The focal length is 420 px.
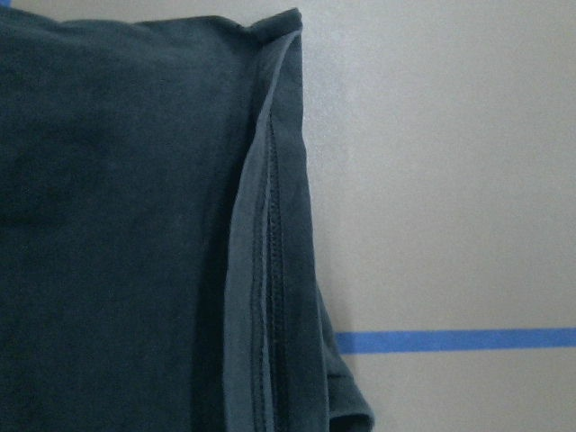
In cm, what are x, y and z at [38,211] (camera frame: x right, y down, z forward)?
(-11.1, -0.2, 18.3)

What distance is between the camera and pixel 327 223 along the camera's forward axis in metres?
0.207

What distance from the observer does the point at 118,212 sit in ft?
0.623

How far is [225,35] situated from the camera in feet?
0.708

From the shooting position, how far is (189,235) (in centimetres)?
19.2

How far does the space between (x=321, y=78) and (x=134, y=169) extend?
10.8cm

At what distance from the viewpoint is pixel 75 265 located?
0.182 meters

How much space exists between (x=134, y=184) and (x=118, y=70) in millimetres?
55

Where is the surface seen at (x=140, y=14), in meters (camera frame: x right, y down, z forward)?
(-0.076, -0.102, 0.212)

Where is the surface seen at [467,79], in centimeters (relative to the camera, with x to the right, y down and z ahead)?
(10.6, -8.0, 24.7)

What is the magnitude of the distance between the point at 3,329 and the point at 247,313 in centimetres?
10.1

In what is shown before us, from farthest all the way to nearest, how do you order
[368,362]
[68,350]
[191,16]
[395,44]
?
[395,44] > [191,16] > [368,362] > [68,350]

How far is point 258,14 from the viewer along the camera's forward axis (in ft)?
0.739

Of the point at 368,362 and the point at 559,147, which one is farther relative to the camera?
the point at 559,147

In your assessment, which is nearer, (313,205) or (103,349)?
(103,349)

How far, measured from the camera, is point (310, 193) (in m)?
0.208

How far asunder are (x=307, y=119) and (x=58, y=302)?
144 millimetres

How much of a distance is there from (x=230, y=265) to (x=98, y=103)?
98 millimetres

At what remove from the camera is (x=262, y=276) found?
0.176 metres

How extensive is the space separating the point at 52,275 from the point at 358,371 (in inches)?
5.63

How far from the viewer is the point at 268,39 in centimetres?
22.0

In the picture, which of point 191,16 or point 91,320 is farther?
point 191,16

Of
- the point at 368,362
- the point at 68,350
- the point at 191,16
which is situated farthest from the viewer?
the point at 191,16
